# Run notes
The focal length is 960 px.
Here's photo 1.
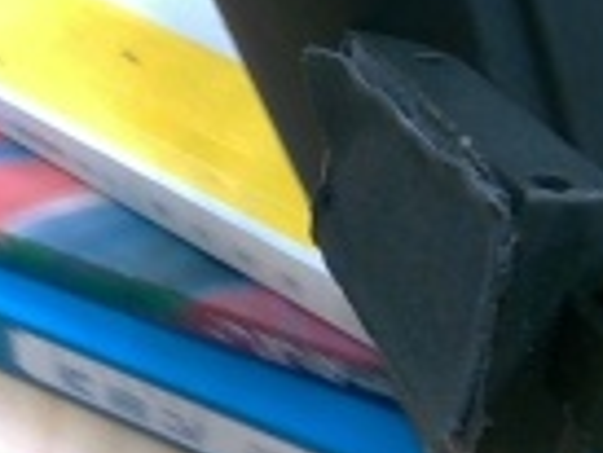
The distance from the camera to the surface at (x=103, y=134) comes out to 20.6 centimeters.
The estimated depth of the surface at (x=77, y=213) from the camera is 21.1 centimeters.
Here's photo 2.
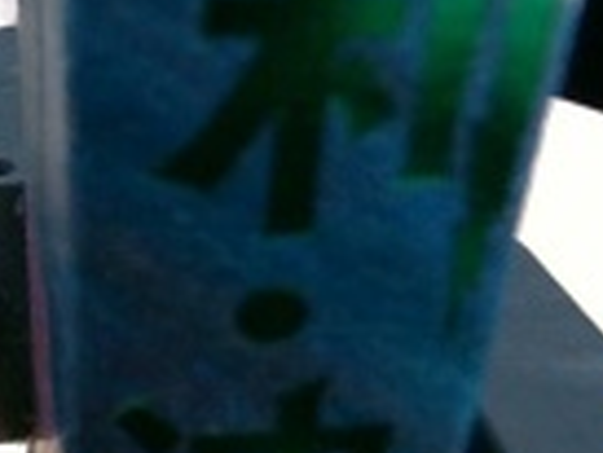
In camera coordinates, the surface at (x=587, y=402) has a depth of 7.0 centimeters.
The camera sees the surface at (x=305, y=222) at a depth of 5.0 centimeters.
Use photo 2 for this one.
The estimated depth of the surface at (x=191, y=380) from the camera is 5.5 centimeters.
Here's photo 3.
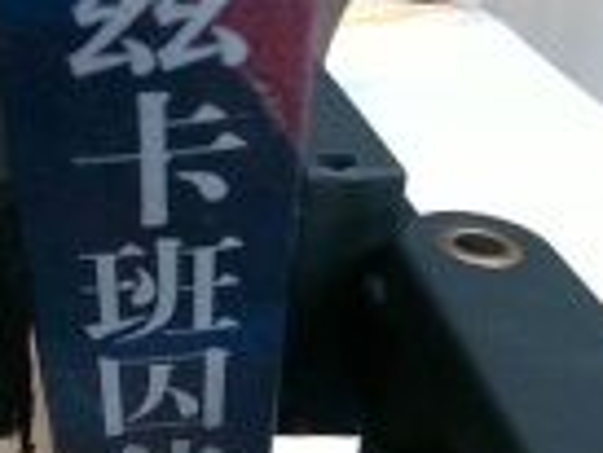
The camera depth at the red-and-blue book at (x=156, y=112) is 5.7 centimeters.
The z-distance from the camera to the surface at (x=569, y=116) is 26.4 centimeters.
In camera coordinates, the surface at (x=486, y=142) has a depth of 24.9 centimeters.
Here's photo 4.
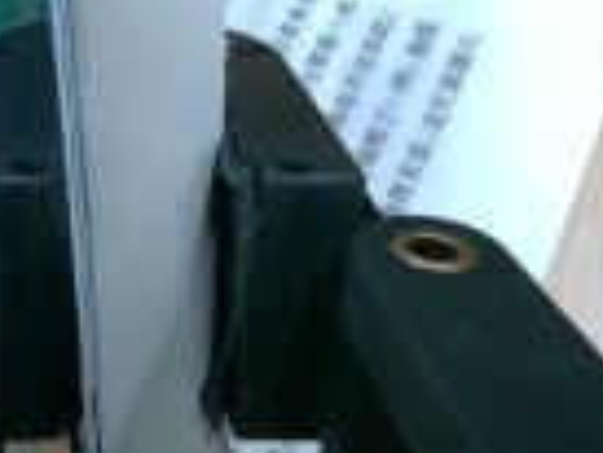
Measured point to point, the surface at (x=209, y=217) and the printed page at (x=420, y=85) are 9.9 centimeters apart.
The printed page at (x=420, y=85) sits 17.8 centimeters from the camera.
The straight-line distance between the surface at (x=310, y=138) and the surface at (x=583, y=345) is 2.9 centimeters.
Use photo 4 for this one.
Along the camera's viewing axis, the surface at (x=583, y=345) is 7.2 centimeters out.
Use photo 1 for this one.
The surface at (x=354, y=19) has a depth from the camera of 11.9 centimeters.
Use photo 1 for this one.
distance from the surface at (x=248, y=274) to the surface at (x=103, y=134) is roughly 4.3 centimeters
